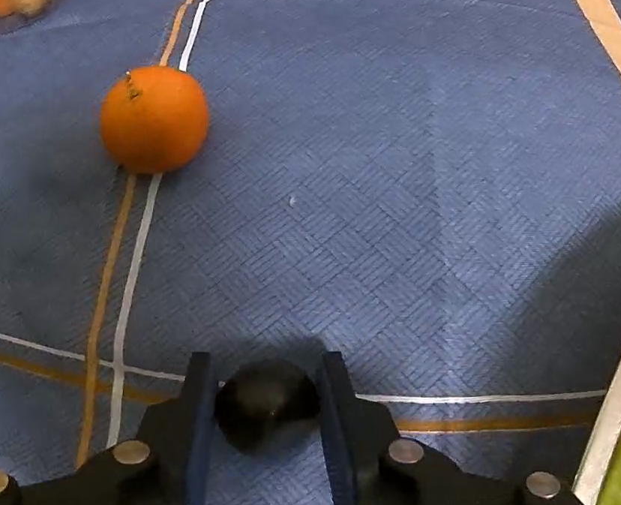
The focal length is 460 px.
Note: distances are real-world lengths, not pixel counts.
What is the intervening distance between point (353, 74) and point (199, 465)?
14.5 centimetres

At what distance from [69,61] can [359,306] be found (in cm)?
18.1

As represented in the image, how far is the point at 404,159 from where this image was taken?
15.2 centimetres

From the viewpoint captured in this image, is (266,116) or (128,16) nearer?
(266,116)

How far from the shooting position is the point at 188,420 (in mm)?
87

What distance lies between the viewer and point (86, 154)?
0.165 meters

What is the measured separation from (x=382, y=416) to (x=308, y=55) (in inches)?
5.55

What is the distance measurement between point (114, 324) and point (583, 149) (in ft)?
0.581

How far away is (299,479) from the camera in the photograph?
116 mm

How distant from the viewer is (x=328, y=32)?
0.587ft

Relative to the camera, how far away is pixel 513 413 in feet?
0.386

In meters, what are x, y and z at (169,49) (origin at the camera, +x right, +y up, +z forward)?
(-0.061, 0.091, 0.183)

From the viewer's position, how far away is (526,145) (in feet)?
0.492

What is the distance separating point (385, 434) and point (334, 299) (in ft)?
0.178

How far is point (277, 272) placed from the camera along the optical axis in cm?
14.0

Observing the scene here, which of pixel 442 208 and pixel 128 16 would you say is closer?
pixel 442 208

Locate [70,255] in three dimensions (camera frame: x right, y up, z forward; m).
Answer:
(-0.085, -0.001, 0.148)

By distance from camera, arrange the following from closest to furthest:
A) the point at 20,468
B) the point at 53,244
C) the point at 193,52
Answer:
the point at 20,468, the point at 53,244, the point at 193,52

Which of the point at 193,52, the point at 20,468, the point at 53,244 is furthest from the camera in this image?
the point at 193,52

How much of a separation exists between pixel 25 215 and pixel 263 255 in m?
0.099

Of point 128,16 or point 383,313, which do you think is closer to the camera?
point 383,313

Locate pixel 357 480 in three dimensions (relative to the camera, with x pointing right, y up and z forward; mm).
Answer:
(9, -40, 74)

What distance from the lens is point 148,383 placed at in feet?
0.423
